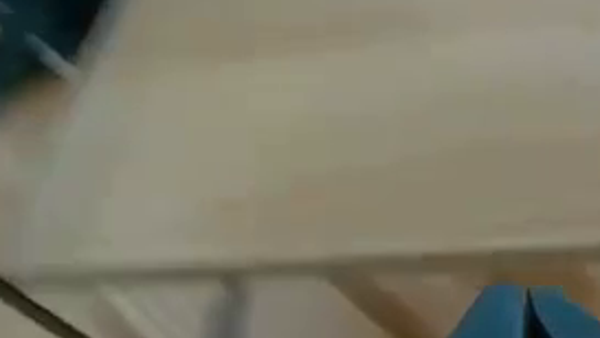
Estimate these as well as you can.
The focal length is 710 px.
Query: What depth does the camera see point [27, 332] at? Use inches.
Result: Approximately 18.0 inches
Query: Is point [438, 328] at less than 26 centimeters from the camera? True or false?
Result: False
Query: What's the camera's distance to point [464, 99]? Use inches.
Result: Approximately 9.4 inches
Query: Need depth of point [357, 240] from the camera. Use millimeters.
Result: Approximately 221 millimeters
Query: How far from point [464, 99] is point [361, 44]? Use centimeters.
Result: Approximately 5.4 centimeters
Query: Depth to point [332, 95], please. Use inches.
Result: Approximately 10.4 inches
